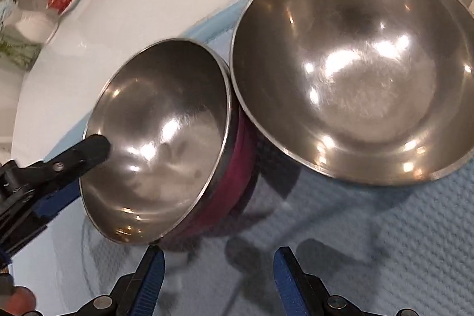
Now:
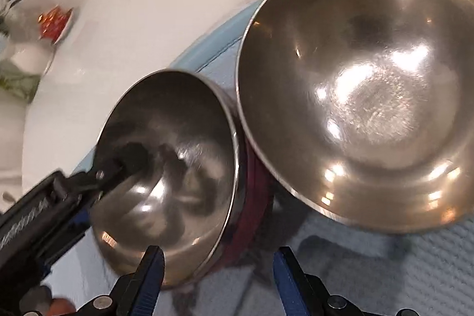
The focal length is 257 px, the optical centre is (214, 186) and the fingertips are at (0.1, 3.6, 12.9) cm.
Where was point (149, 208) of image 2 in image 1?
[138, 169]
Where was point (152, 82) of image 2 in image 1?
[153, 51]
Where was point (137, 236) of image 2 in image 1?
[123, 193]
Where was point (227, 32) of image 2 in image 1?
[231, 15]
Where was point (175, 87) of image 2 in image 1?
[176, 56]
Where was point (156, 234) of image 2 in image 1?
[143, 194]
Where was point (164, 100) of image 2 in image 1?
[160, 68]
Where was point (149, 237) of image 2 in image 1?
[135, 196]
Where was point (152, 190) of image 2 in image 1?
[143, 151]
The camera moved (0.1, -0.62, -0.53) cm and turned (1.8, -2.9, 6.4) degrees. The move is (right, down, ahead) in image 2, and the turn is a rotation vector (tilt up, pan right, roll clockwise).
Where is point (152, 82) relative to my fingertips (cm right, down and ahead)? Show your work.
Same point in image 1: (153, 51)
Lens distortion: too large to triangulate
Depth by eye ≈ 14.3 cm
Right of the camera ≈ -3.8 cm
Down from the camera ≈ -6.3 cm
From the fingertips = (right, down, depth) − fingertips = (-3.8, -6.3, 14.3) − (0.1, 3.6, 12.9) = (-3.9, -9.9, 1.4) cm
If I closed now, would that point be between the fingertips? no
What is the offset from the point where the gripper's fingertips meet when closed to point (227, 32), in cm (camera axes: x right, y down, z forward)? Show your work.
Same point in image 1: (231, 15)
Lens distortion: too large to triangulate
Depth by eye ≈ 18.0 cm
Right of the camera ≈ 1.0 cm
Down from the camera ≈ -12.4 cm
From the fingertips = (right, down, depth) − fingertips = (1.0, -12.4, 18.0) − (0.1, 3.6, 12.9) = (0.9, -16.0, 5.1) cm
If I closed now, would that point be between the fingertips? no
